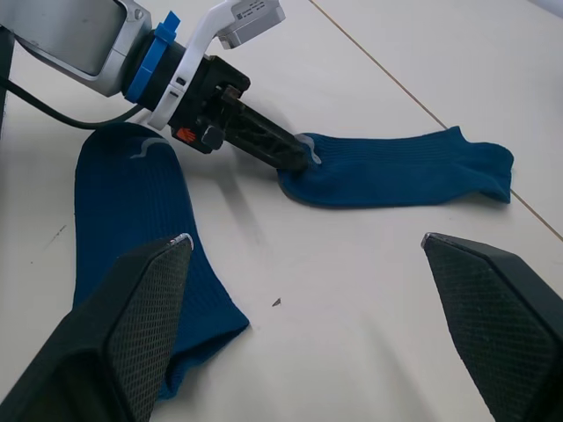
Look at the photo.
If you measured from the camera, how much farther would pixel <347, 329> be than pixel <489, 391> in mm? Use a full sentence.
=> Along the depth axis, pixel <347, 329> lies beyond pixel <489, 391> by 136 mm.
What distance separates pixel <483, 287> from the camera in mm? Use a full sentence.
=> Seen from the camera, pixel <483, 287> lies at a depth of 74 mm.
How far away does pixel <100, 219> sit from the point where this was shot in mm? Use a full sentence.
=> The depth of pixel <100, 219> is 229 mm.
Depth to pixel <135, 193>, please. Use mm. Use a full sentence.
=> Along the camera's viewing axis, pixel <135, 193> is 241 mm out.
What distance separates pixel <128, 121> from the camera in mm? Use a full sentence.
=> The camera's distance to pixel <128, 121> comes out to 272 mm.
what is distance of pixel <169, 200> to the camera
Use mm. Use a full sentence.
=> Measured from the camera, pixel <169, 200> is 242 mm away.
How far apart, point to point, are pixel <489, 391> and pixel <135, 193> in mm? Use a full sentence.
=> In the real scene, pixel <489, 391> and pixel <135, 193> are separated by 230 mm, point to point.
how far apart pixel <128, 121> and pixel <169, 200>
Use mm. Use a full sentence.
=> Pixel <169, 200> lies at a distance from pixel <128, 121> of about 82 mm.
